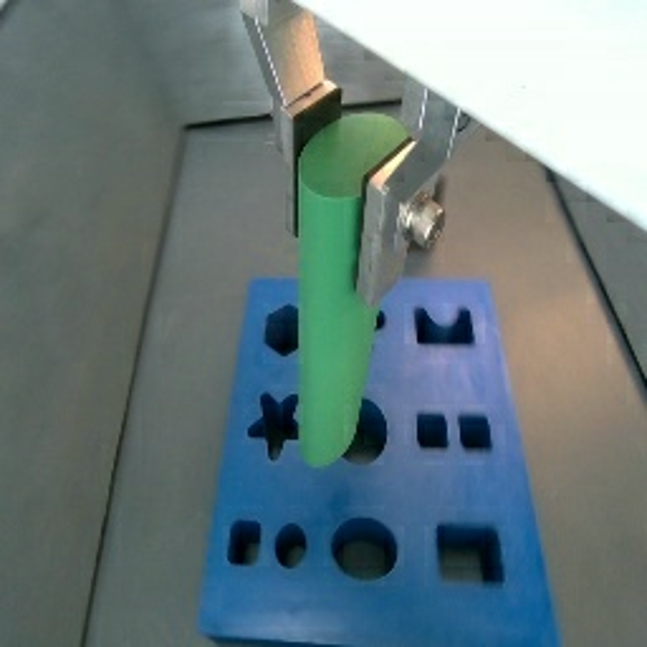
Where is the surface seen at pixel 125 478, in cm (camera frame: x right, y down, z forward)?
(-17.3, 10.4, 35.7)

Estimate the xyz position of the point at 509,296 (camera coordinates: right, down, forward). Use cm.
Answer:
(20.7, -2.4, 42.1)

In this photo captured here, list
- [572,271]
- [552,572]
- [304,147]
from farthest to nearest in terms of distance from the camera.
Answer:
[572,271], [552,572], [304,147]

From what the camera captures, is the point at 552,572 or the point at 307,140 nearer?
the point at 307,140

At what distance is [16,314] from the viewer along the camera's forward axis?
33.7cm

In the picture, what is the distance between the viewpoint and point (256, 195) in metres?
0.520

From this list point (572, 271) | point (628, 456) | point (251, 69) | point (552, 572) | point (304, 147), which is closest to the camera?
point (304, 147)

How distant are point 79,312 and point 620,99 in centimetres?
42.2

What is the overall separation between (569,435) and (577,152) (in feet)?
1.147

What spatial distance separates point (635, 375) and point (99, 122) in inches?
24.08

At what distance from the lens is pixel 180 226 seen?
0.503 m

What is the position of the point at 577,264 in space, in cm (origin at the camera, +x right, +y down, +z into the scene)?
(29.1, -5.2, 43.6)

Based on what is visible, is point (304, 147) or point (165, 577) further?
point (165, 577)

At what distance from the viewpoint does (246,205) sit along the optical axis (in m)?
0.512

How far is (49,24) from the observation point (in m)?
0.465

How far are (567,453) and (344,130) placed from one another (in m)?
0.320

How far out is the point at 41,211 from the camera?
0.384 metres

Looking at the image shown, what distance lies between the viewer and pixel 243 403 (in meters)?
0.328

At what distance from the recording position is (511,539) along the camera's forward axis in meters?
0.268

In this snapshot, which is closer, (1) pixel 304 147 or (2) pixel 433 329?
(1) pixel 304 147

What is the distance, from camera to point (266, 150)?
56.4cm

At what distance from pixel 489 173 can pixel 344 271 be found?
1.491 feet
